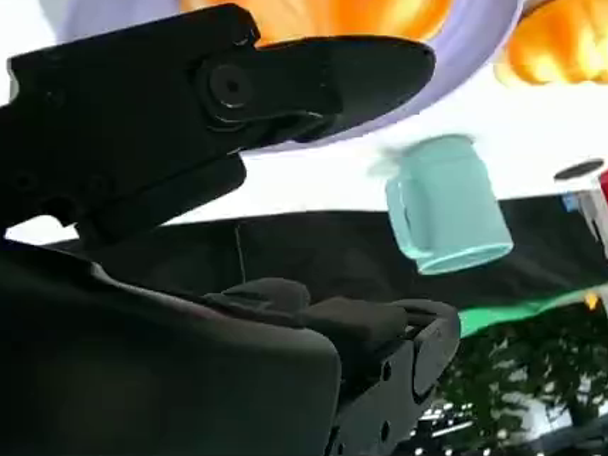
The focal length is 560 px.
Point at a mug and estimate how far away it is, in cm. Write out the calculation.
Position in the image: (447, 223)
Edge pixels: (391, 226), (491, 189)
Apparent span = √((491 − 391)² + (226 − 189)²) = 107 px
Physical span ≈ 8.5 cm
Distance from the camera = focal length × physical span / apparent span = 560 × 8.5 / 107 = 44.5 cm
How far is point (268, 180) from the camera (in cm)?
45.0
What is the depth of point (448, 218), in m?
0.424
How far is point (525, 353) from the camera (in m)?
4.179
